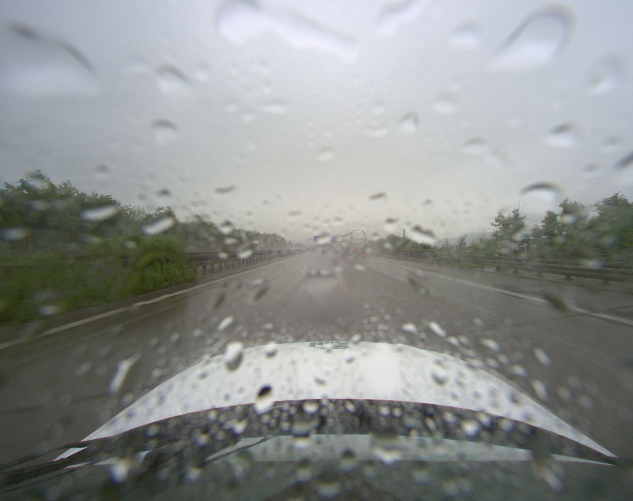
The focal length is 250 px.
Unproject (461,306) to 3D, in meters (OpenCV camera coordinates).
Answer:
(3.64, 1.38, 6.10)

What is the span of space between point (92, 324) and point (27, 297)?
1.59 m

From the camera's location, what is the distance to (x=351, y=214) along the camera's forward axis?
31383 millimetres

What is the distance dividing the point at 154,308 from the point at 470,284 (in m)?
12.0

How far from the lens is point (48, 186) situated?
99.8 ft

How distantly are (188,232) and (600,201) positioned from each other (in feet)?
197

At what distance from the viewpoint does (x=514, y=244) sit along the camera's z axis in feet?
71.5

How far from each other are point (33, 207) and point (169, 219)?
2421cm

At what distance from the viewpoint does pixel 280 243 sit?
60.5 metres

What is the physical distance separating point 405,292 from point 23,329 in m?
9.28

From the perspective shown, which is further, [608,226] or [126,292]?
[608,226]

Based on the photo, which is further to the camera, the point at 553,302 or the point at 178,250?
the point at 178,250

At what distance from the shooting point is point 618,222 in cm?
1167

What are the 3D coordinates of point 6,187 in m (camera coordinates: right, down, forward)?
(-32.87, -6.62, 27.89)

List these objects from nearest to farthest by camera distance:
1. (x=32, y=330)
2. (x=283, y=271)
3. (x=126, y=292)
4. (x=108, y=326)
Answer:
(x=32, y=330) → (x=108, y=326) → (x=126, y=292) → (x=283, y=271)

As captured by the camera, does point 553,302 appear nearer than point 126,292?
Yes

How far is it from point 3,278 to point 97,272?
252 centimetres

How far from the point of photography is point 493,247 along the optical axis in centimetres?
2860

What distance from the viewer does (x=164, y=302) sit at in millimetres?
10197

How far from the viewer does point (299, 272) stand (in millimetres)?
60686

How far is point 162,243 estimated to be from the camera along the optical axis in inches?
460

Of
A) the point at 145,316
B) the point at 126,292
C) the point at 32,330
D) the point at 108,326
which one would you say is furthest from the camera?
the point at 145,316

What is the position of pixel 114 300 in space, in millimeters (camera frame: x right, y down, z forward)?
(-6020, 1460, 7783)
